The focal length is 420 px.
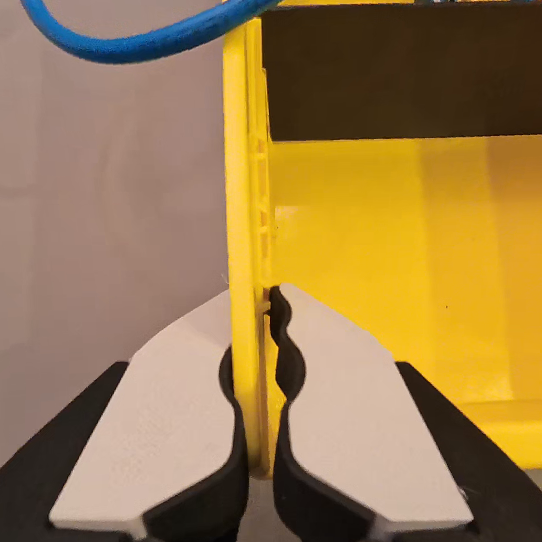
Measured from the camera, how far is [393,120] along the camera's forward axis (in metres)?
0.205

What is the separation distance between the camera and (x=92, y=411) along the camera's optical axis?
78mm

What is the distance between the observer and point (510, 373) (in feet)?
0.615

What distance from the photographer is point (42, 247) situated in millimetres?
207

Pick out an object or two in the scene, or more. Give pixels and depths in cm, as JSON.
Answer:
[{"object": "black panel", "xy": [496, 65], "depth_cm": 17.6}, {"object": "pale table", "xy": [86, 201], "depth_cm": 21.3}, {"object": "yellow bin", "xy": [523, 256], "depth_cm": 20.3}]

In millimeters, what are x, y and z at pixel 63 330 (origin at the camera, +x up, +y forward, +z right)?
(-29, 196, -98)

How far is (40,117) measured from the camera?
22.5cm

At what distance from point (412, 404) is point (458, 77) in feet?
0.493

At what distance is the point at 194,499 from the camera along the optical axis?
6.2 cm

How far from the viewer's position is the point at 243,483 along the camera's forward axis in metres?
0.068

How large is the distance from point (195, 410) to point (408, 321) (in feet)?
0.453

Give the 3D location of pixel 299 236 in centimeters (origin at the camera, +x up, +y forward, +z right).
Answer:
(1.4, 20.4, 1.3)

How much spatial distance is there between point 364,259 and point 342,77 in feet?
0.247

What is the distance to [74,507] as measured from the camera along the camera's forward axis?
60 millimetres
